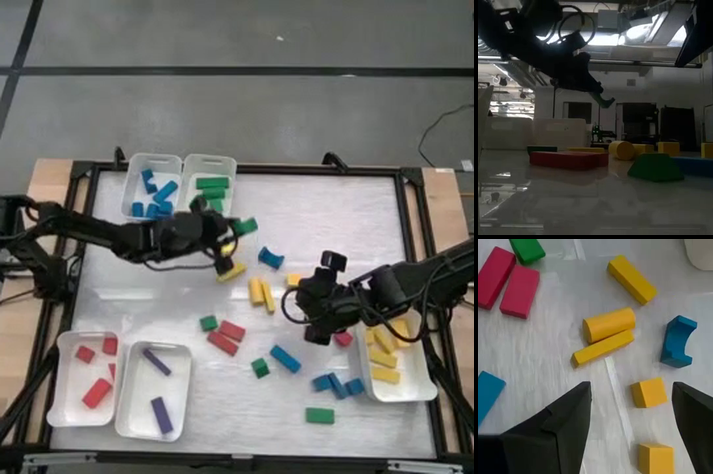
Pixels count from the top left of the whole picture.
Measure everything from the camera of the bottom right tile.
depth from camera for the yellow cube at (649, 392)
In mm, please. Its depth is about 241 mm.
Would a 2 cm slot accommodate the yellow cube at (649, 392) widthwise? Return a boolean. False
